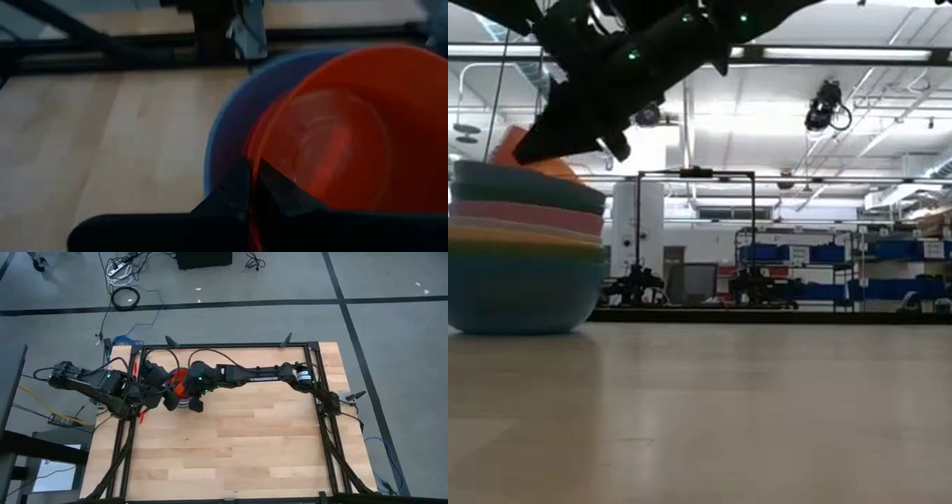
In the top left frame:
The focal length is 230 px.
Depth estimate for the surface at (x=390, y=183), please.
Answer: Estimated at 149 mm.
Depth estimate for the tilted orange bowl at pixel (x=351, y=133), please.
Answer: Estimated at 146 mm.
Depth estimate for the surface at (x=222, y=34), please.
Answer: Estimated at 337 mm.
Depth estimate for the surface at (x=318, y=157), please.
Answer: Estimated at 145 mm.
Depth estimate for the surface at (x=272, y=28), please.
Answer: Estimated at 414 mm.
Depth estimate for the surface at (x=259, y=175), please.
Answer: Estimated at 84 mm.
